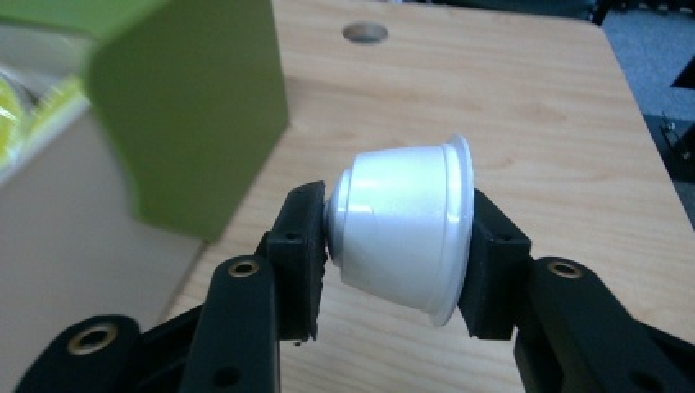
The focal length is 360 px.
[INFO] the surface at (113, 87)–the surface at (151, 316) distance: 112mm
[INFO] camera proximity the surface at (335, 126) vs the surface at (151, 316): the surface at (151, 316)
[INFO] larger camera distance the surface at (107, 313) or the surface at (113, 87): the surface at (107, 313)
[INFO] true distance the surface at (107, 313) to the surface at (335, 126): 194mm
[INFO] the surface at (548, 310) camera range: 62mm
[INFO] the surface at (353, 31) to the surface at (548, 310) dist: 393mm
[INFO] nearest pick (the surface at (353, 31), the surface at (184, 182)): the surface at (184, 182)
